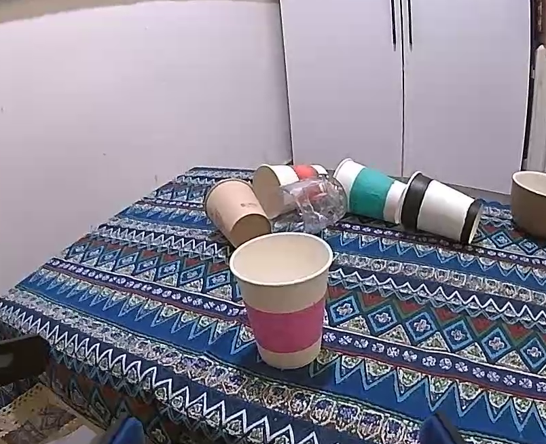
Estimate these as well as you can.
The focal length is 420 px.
depth to the surface at (296, 388):
30 cm
distance from the surface at (252, 160) to the surface at (413, 247):
123 cm
point-to-point distance the surface at (344, 345)–the surface at (492, 99):
146 cm
